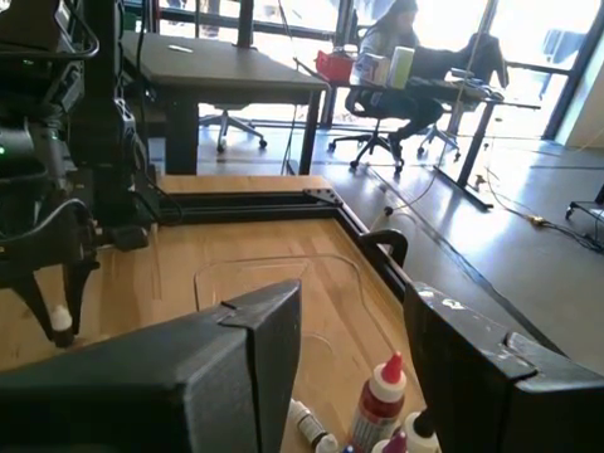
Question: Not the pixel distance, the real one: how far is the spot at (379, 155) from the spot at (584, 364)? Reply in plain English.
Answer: roughly 2.37 metres

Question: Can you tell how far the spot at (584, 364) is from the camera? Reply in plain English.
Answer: 1.69 metres.

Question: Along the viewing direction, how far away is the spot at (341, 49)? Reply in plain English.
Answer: Somewhere near 2.49 metres.

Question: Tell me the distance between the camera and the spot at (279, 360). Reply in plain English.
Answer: Close to 0.08 metres.

